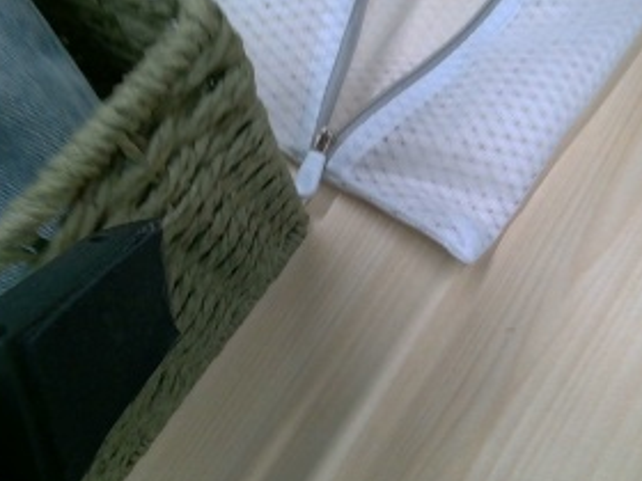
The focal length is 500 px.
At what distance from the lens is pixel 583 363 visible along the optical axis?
0.569 feet

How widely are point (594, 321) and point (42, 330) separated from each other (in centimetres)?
18.0

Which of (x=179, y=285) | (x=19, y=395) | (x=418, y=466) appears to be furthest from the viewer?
(x=418, y=466)

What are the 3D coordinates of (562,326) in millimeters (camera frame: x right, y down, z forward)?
(91, 33, 179)

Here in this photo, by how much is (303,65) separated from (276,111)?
0.026m

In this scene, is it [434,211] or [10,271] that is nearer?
[10,271]

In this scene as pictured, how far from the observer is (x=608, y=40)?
21.3cm

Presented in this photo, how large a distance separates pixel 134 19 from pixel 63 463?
9.7 centimetres

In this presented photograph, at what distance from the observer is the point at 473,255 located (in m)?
0.189

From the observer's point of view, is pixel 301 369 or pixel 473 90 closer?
pixel 301 369

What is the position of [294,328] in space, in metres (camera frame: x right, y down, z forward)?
(-0.010, 0.034, 0.195)

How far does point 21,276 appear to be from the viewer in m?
0.096

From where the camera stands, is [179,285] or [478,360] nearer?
[179,285]

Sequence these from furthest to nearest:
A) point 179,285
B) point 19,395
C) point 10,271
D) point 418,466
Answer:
point 418,466, point 179,285, point 10,271, point 19,395

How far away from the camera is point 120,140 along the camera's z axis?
0.098 metres

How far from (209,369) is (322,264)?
0.192ft

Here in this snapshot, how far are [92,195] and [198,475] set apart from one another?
12.5cm

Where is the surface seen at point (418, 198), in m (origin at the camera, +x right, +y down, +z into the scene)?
(0.041, -0.018, 0.203)

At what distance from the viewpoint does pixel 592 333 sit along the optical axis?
176mm

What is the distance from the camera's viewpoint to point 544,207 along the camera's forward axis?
19.4 cm

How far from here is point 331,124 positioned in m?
0.213

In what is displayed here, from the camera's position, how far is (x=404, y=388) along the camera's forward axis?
0.594 ft

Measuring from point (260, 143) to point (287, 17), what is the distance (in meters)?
0.120
